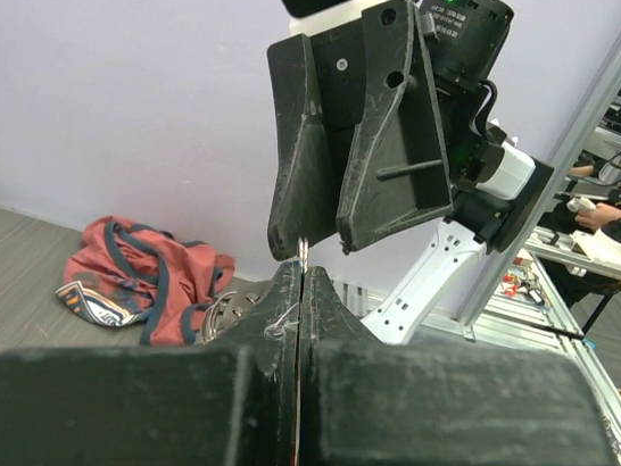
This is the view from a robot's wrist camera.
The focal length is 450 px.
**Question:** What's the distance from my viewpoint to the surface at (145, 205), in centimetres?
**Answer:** 85.0

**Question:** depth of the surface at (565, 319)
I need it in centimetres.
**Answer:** 101.5

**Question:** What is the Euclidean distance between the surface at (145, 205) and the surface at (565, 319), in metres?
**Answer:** 0.947

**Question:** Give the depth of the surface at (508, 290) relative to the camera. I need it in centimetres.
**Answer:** 104.3

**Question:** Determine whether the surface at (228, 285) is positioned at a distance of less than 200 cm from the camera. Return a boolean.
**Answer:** true

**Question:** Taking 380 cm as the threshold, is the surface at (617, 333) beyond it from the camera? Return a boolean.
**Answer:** false

